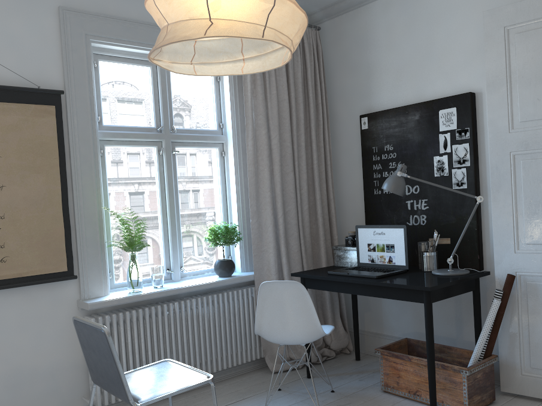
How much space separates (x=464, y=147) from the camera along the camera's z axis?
347 cm

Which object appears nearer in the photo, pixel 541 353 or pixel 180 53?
pixel 180 53

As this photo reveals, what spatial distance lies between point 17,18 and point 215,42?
7.82 feet

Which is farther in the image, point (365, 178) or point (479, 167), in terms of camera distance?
point (365, 178)

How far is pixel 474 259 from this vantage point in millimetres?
3450

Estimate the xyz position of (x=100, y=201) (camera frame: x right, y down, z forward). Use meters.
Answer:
(-1.07, -0.01, 3.36)

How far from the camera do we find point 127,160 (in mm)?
3637

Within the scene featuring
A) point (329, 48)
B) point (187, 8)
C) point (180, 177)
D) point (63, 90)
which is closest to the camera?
point (187, 8)

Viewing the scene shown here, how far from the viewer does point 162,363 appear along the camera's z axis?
2.80m

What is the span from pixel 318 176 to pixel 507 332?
178cm

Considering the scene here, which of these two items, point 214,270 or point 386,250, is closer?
point 386,250

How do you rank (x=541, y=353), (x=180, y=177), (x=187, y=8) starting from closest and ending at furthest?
(x=187, y=8) → (x=541, y=353) → (x=180, y=177)

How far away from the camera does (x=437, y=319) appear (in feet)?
12.3

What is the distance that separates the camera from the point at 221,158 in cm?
409

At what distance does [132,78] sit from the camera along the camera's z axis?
3680mm

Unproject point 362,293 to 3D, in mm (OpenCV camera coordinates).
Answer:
(580, 573, 3336)

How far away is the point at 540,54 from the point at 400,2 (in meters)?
1.21

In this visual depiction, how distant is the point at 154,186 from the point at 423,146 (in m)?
1.91

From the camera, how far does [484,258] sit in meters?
3.46

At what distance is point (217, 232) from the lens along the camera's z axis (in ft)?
12.6

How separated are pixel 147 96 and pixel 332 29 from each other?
1667 mm

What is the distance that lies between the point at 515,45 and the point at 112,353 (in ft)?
9.02

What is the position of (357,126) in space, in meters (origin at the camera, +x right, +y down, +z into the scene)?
(0.69, -0.61, 4.24)
